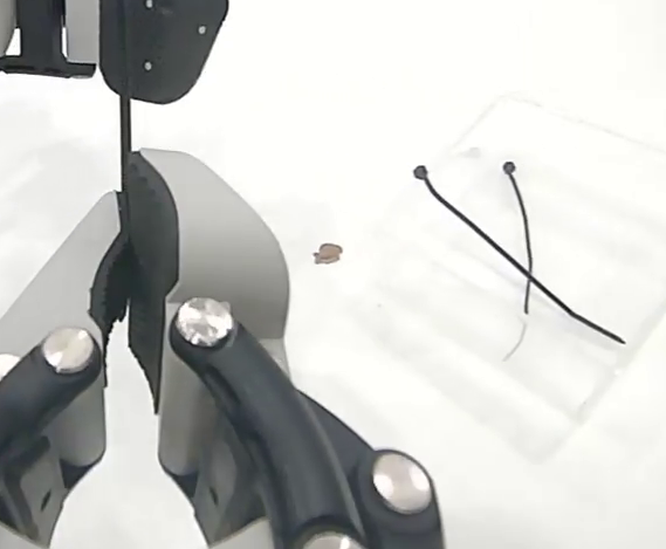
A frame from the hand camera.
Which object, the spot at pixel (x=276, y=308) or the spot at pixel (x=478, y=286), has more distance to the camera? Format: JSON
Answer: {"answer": "spot at pixel (x=478, y=286)"}
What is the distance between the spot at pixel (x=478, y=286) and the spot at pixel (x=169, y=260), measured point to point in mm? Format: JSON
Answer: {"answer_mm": 205}
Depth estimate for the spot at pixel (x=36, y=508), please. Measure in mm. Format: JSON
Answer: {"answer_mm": 75}
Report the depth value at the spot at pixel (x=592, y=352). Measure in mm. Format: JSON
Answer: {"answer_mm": 258}
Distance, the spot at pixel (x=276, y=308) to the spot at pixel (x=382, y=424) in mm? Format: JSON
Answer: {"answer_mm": 169}
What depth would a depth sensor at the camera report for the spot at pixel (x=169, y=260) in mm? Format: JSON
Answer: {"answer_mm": 87}
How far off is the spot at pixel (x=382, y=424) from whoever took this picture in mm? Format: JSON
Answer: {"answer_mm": 248}
